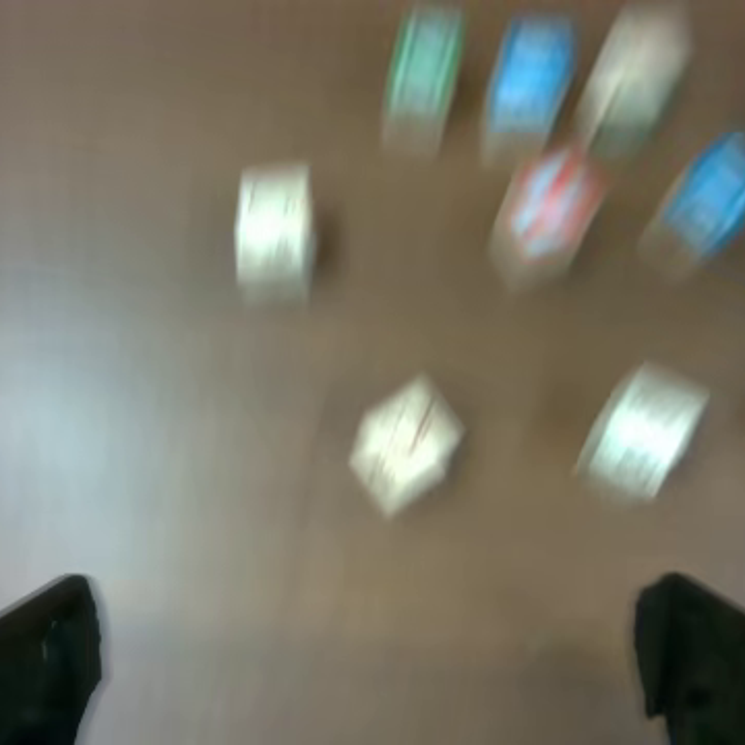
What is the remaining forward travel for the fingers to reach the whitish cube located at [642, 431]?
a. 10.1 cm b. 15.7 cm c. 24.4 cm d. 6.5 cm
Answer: b.
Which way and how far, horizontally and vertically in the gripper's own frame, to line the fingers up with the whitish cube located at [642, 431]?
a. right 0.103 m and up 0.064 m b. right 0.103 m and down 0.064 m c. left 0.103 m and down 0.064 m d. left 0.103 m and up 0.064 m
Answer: b.
